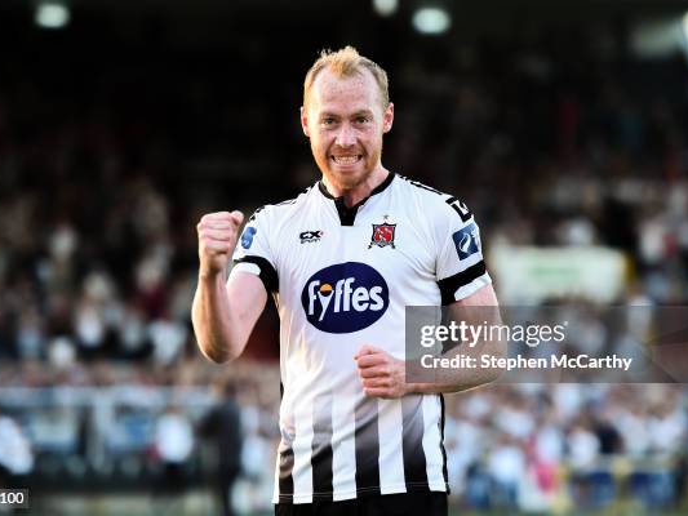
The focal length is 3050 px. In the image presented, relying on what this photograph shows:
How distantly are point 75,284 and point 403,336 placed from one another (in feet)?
98.7

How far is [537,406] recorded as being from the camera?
117ft

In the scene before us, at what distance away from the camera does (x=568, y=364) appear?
469 inches

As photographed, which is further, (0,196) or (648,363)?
(0,196)

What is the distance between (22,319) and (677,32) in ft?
68.5

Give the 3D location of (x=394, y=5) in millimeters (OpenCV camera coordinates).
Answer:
(779, -3903, 47190)

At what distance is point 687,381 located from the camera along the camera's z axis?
1286 cm

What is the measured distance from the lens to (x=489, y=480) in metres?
34.5

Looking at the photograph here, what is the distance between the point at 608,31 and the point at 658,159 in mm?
5934

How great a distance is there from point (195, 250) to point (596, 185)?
7.61m

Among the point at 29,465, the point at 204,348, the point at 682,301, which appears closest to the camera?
the point at 204,348

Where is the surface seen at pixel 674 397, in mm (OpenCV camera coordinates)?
(3852, 1632, 35575)

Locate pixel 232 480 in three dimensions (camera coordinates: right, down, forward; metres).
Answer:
(-1.13, 2.27, 31.17)

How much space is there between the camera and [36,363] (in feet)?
115

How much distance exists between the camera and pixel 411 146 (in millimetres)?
48222

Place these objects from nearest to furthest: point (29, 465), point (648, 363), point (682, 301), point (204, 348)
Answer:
point (204, 348) → point (648, 363) → point (29, 465) → point (682, 301)

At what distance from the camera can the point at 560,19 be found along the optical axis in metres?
52.7

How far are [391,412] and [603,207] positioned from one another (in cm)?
3620

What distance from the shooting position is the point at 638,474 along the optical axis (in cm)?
3460

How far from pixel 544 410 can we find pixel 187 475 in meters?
4.46

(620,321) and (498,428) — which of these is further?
(498,428)

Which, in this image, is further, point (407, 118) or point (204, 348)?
point (407, 118)

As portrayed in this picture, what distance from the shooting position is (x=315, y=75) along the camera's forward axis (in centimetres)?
953
